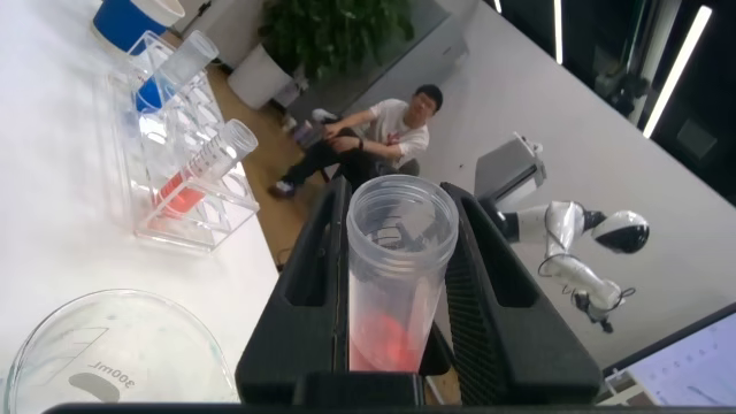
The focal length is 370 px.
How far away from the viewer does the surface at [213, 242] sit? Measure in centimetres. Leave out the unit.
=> 38.1
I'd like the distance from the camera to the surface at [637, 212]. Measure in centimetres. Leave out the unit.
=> 260.7
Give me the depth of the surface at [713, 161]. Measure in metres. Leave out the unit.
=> 3.266
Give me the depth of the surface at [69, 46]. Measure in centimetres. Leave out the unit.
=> 40.1
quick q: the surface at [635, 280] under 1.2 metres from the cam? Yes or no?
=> No.
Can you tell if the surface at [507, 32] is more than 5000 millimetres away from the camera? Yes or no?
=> No.
